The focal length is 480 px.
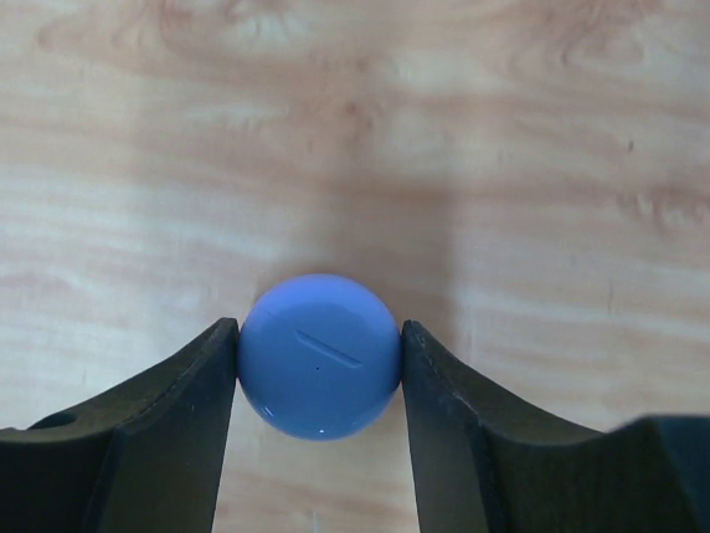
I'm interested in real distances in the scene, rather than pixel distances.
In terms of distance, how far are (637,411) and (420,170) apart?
0.368 ft

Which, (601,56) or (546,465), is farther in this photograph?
(601,56)

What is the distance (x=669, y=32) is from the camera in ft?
0.494

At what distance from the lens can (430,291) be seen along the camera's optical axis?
0.532 ft

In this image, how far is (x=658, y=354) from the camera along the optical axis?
165 millimetres

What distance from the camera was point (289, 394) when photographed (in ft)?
0.433

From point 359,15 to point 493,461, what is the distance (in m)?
0.136

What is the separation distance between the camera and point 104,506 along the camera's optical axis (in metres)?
0.062

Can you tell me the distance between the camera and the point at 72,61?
0.152 meters

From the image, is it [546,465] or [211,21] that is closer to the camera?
[546,465]

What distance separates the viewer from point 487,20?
0.150 metres

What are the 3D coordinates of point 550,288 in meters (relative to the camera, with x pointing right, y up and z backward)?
(0.065, -0.007, -0.162)

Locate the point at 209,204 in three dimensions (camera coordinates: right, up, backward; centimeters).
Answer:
(-4.8, 2.0, -15.8)

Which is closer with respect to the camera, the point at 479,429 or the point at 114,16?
the point at 479,429

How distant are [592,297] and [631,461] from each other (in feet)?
0.444

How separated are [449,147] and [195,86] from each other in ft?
0.275

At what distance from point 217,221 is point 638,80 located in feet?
0.464

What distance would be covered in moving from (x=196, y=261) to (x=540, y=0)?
13.7cm

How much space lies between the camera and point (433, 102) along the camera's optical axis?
0.154 metres

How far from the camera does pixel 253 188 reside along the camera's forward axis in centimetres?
15.8

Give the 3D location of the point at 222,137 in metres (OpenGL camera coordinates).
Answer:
(-0.043, 0.042, -0.155)

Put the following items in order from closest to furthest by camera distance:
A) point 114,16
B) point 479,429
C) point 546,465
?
point 546,465 < point 479,429 < point 114,16

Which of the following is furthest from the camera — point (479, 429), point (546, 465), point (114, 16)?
point (114, 16)
